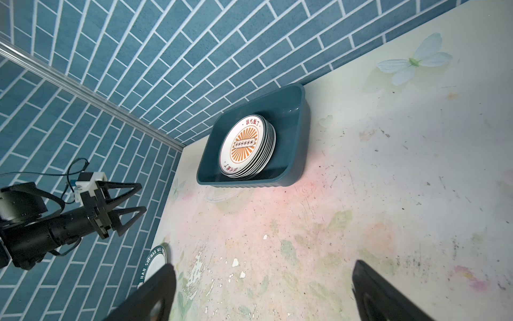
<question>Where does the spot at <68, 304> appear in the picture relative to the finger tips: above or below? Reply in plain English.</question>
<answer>In the picture, the spot at <68, 304> is below the finger tips.</answer>
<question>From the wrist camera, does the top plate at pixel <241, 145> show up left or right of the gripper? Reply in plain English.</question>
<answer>Left!</answer>
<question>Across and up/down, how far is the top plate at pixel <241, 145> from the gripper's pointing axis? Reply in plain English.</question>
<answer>It's 1.9 inches to the left and 3.6 inches down in the gripper's frame.</answer>
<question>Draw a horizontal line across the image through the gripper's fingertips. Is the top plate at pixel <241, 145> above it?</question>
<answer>Yes.</answer>
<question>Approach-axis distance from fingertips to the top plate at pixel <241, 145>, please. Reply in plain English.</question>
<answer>That'd be 16.8 inches.</answer>
